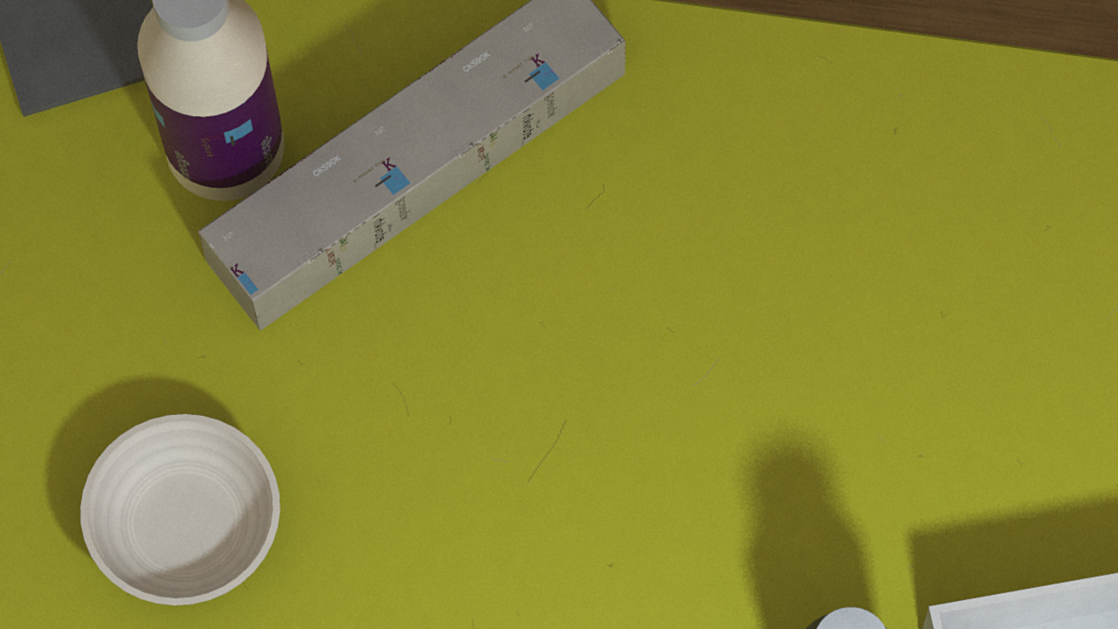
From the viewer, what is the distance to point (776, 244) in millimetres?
1688

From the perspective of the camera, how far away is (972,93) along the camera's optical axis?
171.1cm

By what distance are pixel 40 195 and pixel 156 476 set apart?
14.3cm

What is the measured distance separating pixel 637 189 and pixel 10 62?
0.284 m

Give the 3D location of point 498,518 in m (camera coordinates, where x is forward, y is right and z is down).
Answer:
(1.646, -0.026, 0.087)

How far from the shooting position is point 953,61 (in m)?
1.717

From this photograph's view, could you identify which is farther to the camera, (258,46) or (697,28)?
(697,28)

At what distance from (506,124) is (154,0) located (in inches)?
7.27

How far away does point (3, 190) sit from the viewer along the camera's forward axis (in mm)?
1700

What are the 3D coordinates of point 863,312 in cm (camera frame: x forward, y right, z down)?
(167.6, 13.2, -0.1)

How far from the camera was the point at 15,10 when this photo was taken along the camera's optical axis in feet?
5.660

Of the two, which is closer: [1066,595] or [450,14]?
[1066,595]

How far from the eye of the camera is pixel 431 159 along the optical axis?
5.452 ft

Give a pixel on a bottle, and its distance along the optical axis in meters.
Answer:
(212, 95), 1.592 meters

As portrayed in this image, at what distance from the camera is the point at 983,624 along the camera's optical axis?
1608mm

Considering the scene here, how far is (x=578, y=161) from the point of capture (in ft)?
5.585

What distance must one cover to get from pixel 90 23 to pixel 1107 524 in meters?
0.500

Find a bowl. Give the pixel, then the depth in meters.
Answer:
(180,509), 1.644 meters
